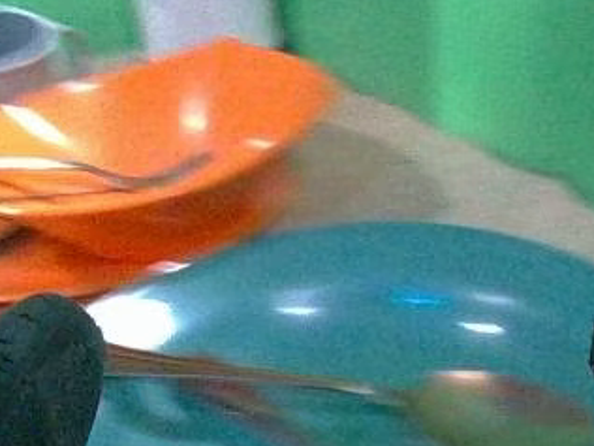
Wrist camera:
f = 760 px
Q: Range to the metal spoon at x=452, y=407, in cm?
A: 23.5 centimetres
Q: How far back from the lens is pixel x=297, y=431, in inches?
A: 9.5 inches
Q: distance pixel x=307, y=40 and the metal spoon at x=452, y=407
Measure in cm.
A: 36.7 centimetres
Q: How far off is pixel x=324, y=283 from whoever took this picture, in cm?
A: 28.7 centimetres
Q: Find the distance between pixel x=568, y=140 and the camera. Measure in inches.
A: 13.9 inches
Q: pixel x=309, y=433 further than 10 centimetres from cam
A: Yes
